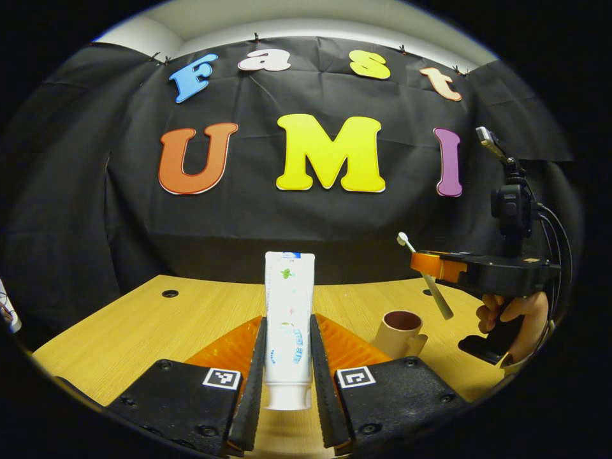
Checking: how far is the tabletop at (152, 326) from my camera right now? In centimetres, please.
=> About 29.2 cm.
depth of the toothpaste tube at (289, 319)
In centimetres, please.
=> About 11.9 cm.
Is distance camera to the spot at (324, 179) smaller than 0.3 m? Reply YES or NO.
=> NO.
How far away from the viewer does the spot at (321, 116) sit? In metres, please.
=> About 0.591 m.
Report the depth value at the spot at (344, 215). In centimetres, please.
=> About 62.2 cm.
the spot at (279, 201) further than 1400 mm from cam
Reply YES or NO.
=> NO.
